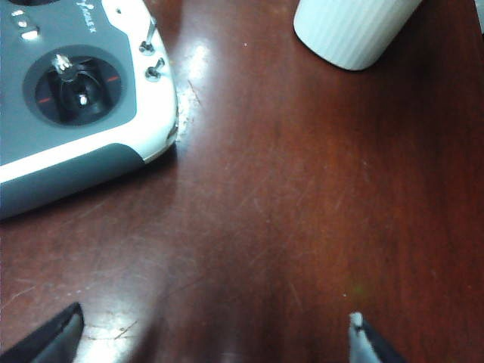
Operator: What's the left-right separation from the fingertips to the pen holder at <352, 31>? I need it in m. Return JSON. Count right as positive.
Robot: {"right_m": 0.088}
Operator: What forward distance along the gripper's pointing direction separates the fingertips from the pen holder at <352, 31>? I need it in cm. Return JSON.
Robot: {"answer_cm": 23.0}
